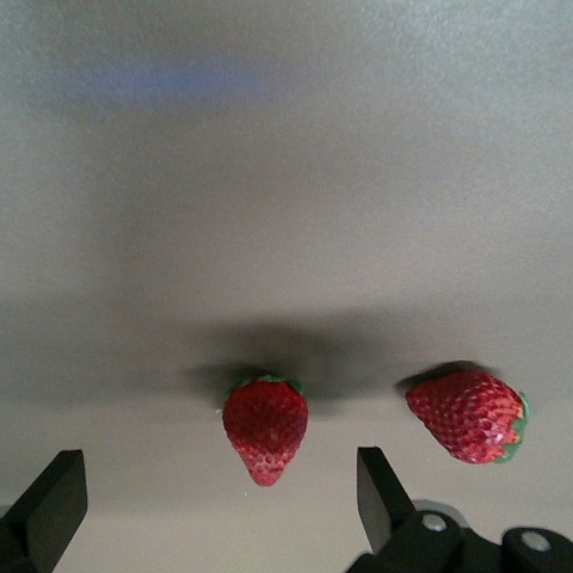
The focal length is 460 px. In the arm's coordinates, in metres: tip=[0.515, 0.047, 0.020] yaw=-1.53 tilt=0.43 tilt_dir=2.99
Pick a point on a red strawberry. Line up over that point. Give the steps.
Red strawberry: at (266, 408)
Going straight down, the gripper lands at: (230, 404)
Gap right in the picture ≈ 0.015 m
Gap up in the picture ≈ 0.018 m
Picture right, in the arm's axes = (cos(yaw), sin(yaw)) = (cos(-1.53), sin(-1.53)) = (0.041, -0.999)
Picture up, in the arm's axes = (-sin(yaw), cos(yaw)) = (0.999, 0.041)
Move = gap right * picture right + gap up * picture up = 0.015 * (0.041, -0.999) + 0.018 * (0.999, 0.041) = (0.019, -0.014) m
Goal = tip + move = (0.515, 0.047) + (0.019, -0.014) = (0.534, 0.033) m
Distance to move = sqrt(0.019^2 + (-0.014)^2) = 0.024 m
Lined up to begin with (within 0.02 m)? 0.024 >= 0.02, so no
